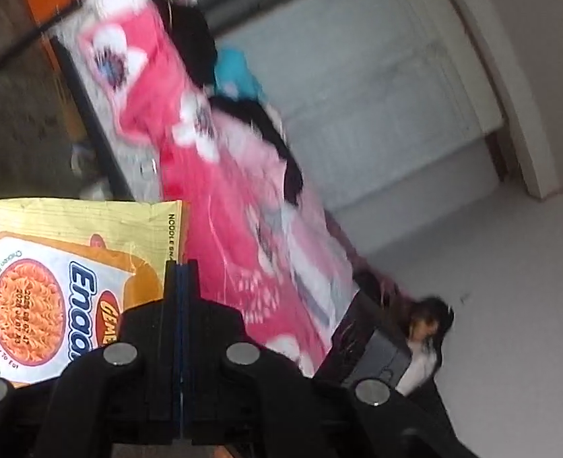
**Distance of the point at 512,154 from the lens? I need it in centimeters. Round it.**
About 389cm.

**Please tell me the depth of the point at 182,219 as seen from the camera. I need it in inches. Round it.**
Depth: 5in.

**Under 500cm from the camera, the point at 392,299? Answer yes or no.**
Yes.

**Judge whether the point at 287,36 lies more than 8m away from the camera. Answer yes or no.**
No.

